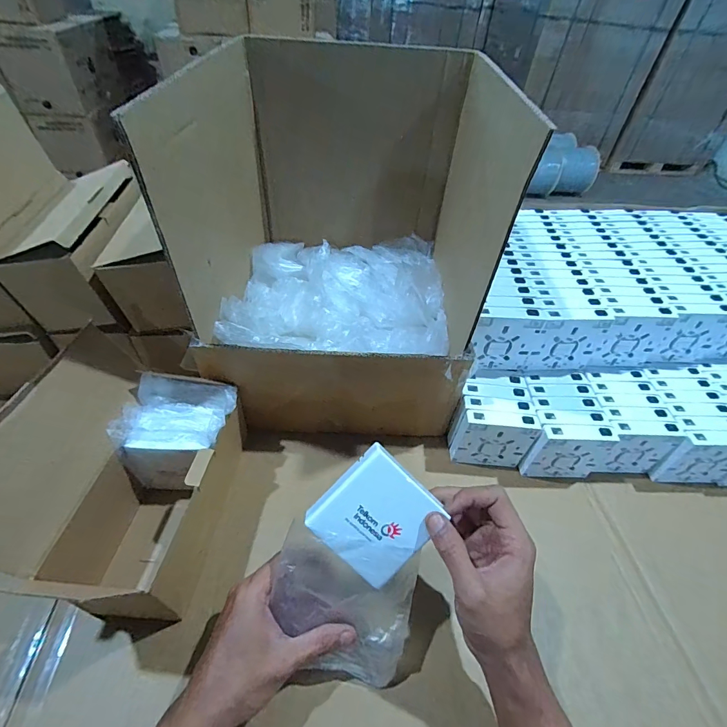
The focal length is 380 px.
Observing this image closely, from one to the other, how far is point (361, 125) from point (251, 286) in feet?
0.873

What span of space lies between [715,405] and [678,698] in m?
0.326

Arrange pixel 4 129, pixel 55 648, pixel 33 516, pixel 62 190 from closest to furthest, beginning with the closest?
pixel 33 516 → pixel 55 648 → pixel 4 129 → pixel 62 190

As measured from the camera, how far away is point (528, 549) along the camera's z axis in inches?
11.62

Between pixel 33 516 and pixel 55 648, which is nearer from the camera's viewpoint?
pixel 33 516

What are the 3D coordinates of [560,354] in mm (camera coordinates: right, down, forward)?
(252, -11, 488)

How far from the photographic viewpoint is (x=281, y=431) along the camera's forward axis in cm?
48.9

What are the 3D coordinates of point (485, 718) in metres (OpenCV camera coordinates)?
(0.102, 0.296, 0.317)

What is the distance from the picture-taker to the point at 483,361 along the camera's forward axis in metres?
0.484

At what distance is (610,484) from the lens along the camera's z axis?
19.28 inches

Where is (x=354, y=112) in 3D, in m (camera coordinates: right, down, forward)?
(-0.011, -0.332, 0.504)

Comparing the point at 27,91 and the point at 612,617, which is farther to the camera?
the point at 27,91

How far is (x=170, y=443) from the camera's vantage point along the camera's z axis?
380 mm

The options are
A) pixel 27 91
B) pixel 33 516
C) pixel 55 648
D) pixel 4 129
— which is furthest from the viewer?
pixel 27 91

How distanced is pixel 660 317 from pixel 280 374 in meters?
0.464

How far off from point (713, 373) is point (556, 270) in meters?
0.256

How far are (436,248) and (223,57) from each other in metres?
0.372

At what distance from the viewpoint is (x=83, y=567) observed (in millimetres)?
342

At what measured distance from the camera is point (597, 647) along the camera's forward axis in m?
0.369

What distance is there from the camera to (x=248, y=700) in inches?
10.77

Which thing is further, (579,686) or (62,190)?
(62,190)

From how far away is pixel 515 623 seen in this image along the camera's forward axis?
0.271 m

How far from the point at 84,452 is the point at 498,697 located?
0.392 m
